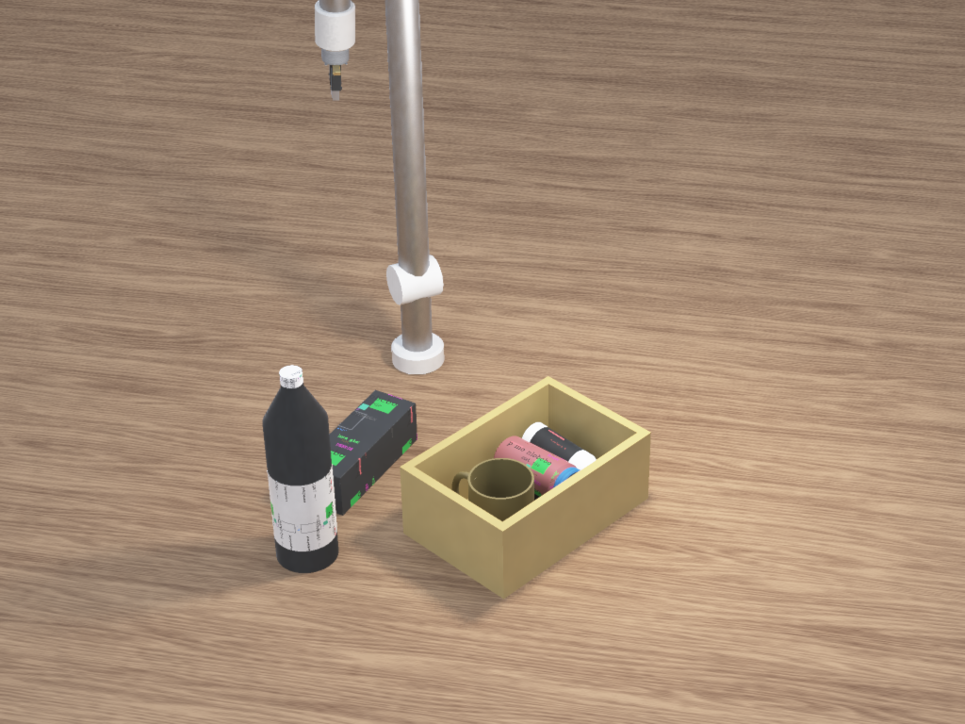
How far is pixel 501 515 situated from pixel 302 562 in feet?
0.931

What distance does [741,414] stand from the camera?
9.421ft

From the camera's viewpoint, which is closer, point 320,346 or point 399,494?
point 399,494

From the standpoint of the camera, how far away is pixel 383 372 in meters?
2.979

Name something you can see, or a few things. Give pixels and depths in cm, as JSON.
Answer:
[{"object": "bottle", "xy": [300, 477], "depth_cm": 248.9}]

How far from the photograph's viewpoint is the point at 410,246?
112.27 inches

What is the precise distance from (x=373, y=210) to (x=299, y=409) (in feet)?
3.316

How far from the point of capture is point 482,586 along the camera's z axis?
2.557 metres

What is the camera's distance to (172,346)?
305.1 centimetres

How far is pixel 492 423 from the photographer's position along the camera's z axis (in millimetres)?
2678

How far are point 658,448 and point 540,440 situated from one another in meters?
0.207

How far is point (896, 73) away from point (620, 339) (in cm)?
114.4

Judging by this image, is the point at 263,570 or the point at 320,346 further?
the point at 320,346

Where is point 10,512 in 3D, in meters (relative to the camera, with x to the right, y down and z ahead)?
(-0.685, 0.218, 2.706)

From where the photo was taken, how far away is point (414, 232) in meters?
2.837

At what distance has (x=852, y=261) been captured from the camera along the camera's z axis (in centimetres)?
322.9

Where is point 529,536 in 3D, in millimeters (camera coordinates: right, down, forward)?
(63, 236, 2519)

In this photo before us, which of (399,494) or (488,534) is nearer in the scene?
(488,534)
